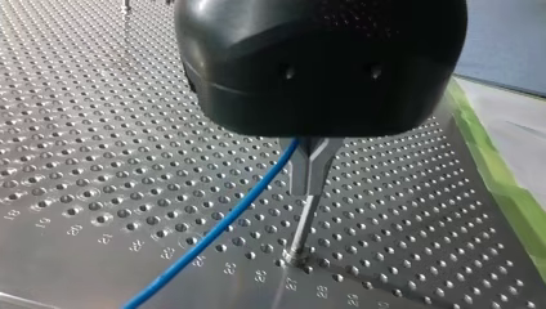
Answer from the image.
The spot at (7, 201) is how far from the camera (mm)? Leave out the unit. 254
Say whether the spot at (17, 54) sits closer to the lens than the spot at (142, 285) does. no
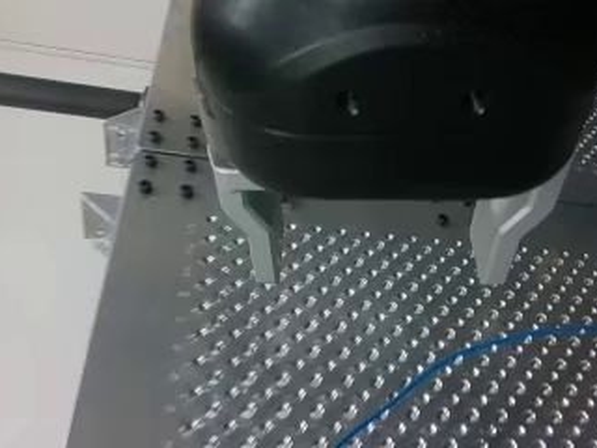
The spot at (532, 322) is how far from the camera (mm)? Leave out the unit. 414
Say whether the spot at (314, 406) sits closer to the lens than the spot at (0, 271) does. yes
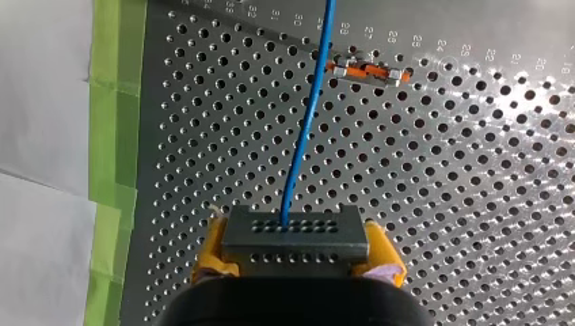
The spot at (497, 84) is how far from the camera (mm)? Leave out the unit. 338
